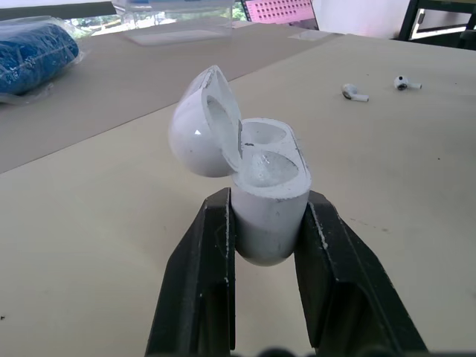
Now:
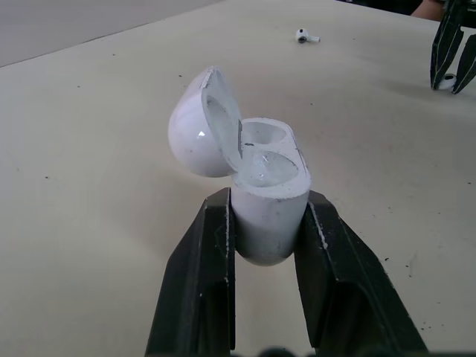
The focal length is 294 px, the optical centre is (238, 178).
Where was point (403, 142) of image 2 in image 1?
out of view
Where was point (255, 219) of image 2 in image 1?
moved
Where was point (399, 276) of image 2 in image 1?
out of view
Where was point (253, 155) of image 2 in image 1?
moved
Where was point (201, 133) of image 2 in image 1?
moved
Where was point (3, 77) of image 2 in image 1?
[131, 132]
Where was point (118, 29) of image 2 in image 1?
hidden
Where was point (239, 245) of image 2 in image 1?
on the gripper
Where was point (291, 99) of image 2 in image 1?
[415, 152]
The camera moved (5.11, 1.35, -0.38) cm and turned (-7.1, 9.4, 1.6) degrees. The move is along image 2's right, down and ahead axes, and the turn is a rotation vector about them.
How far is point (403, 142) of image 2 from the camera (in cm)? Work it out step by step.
Match in image 1: out of view, so can't triangulate
Estimated depth ~ 20.2 cm
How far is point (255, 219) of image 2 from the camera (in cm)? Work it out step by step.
Match in image 1: it moved, so can't triangulate
Estimated depth ~ 7.1 cm
